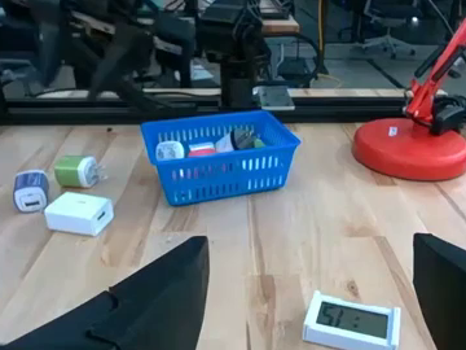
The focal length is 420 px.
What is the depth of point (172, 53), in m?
0.42
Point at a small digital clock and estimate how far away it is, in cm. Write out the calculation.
Location: (355, 327)
Edge pixels: (305, 315), (398, 335)
Size in the image = √((398 - 305)² + (335 - 315)²) = 95 px
True size ≈ 6.1 cm
Depth = focal length · true size / size in the image = 420 · 6.1 / 95 = 27.0 cm
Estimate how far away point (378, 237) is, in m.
0.39
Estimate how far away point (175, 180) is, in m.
0.41
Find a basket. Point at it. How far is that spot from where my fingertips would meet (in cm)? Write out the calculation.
Where the fingertips would meet: pixel (319, 257), depth ≈ 10.9 cm
Basket: pixel (240, 171), depth ≈ 42.9 cm
Ahead = object depth - fingertip depth = 42.9 - 10.9 = 32.0 cm
Right of the fingertips ≈ -5.0 cm
Down from the fingertips ≈ -3.3 cm
Total distance = √(ahead² + right² + down²) = √(32.0² + (-5.0)² + (-3.3)²) = 32.6 cm
